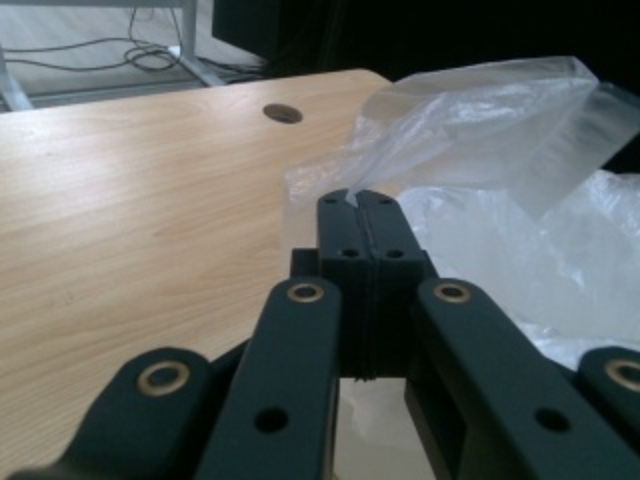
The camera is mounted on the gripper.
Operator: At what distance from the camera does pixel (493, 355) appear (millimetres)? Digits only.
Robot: 61
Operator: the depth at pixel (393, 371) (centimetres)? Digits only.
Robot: 9.2
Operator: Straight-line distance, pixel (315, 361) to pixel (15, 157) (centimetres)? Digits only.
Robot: 40.1
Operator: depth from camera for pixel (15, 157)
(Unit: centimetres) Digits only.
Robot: 36.2
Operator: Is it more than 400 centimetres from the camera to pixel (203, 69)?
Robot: Nope.
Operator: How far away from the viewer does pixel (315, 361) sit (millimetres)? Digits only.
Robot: 62
